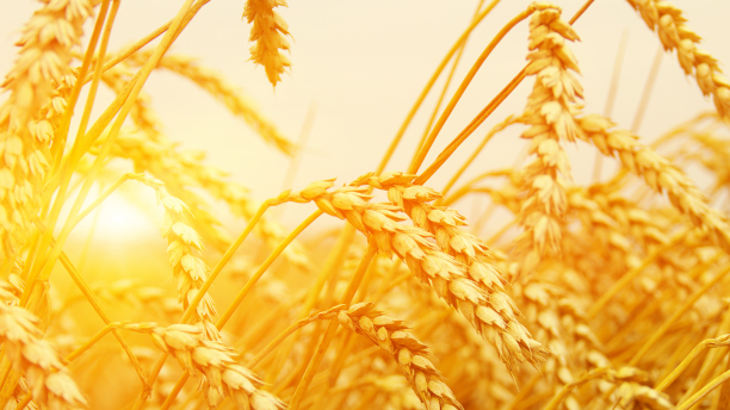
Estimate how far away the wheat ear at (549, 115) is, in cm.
51.3
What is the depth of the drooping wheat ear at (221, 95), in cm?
65.1
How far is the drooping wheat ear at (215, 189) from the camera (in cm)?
56.2
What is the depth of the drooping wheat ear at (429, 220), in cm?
47.5
